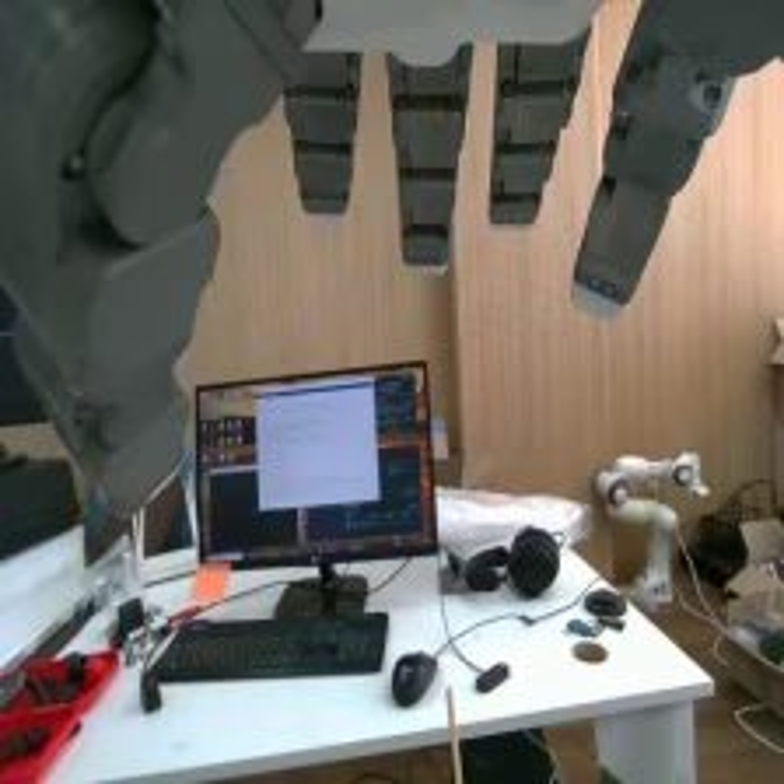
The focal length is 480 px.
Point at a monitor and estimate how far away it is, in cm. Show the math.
Position in the image: (316, 463)
Edge pixels: (201, 498), (432, 485)
Size in the image = sqrt((432 - 201)^2 + (498 - 485)^2) = 231 px
Actual size: about 52.1 cm
Depth = focal length * actual size / size in the image = 480 * 52.1 / 231 = 108.3 cm
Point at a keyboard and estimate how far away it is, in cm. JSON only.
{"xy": [271, 645], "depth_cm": 91.1}
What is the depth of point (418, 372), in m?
1.054
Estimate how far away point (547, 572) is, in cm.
100.0
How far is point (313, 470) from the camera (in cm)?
106.3
